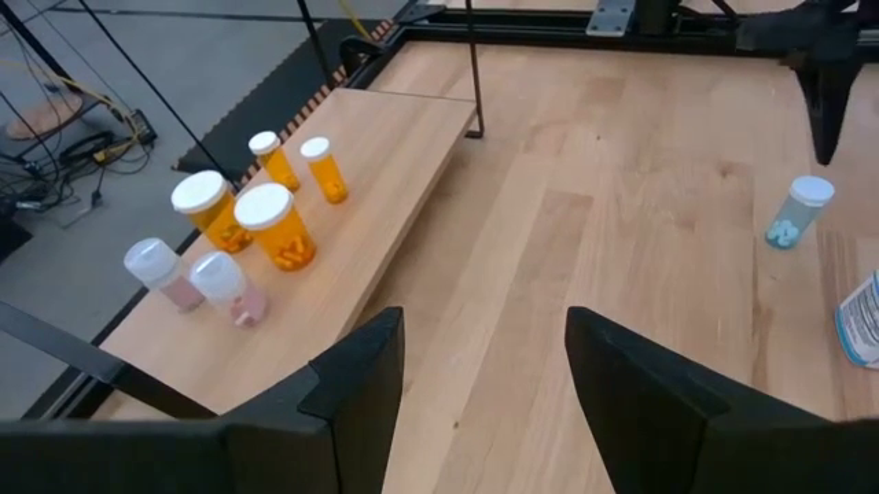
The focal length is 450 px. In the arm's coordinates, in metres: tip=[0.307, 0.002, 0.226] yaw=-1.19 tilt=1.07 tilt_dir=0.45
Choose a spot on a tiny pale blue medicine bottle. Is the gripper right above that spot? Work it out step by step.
Tiny pale blue medicine bottle: at (811, 194)
Spot straight below the gripper: below the picture
Offset right in the picture: about 0.249 m
Offset up in the picture: about 0.194 m
Picture right, in the arm's axes = (cos(yaw), sin(yaw)) = (cos(-1.19), sin(-1.19)) = (0.372, -0.928)
Picture up, in the arm's axes = (-sin(yaw), cos(yaw)) = (0.928, 0.372)
Move = offset right * picture right + offset up * picture up = 0.249 * (0.372, -0.928) + 0.194 * (0.928, 0.372) = (0.273, -0.159) m
New position = tip + move = (0.307, 0.002) + (0.273, -0.159) = (0.580, -0.157) m
Length of the move = sqrt(0.273^2 + (-0.159)^2) = 0.316 m
Lined up (within 0.02 m)? 0.316 >= 0.02, so no
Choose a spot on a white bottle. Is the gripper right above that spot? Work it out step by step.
White bottle: at (217, 279)
Spot straight below the gripper: below the picture
Offset right in the picture: about -0.189 m
Offset up in the picture: about 0.135 m
Picture right, in the arm's axes = (cos(yaw), sin(yaw)) = (cos(-1.19), sin(-1.19)) = (0.372, -0.928)
Picture up, in the arm's axes = (-sin(yaw), cos(yaw)) = (0.928, 0.372)
Move = offset right * picture right + offset up * picture up = -0.189 * (0.372, -0.928) + 0.135 * (0.928, 0.372) = (0.055, 0.226) m
New position = tip + move = (0.307, 0.002) + (0.055, 0.226) = (0.362, 0.228) m
Length of the move = sqrt(0.055^2 + 0.226^2) = 0.233 m
Lined up (within 0.02 m)? 0.233 >= 0.02, so no
